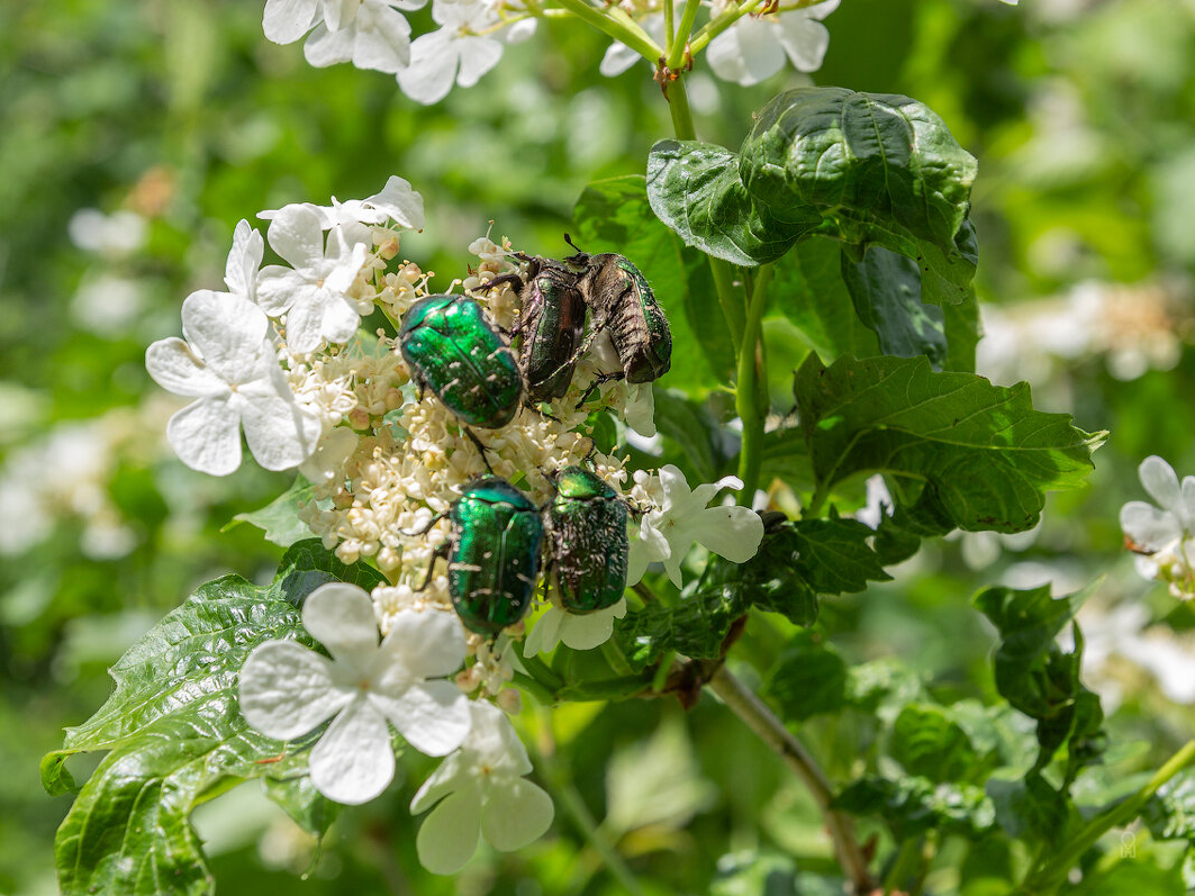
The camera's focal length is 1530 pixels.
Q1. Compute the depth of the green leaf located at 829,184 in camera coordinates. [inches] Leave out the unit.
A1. 6.1

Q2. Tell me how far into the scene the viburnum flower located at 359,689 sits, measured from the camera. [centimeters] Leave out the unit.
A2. 15.0

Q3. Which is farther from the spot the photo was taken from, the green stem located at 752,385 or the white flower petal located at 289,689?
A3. green stem

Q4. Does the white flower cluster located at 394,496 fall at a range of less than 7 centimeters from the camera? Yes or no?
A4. No.

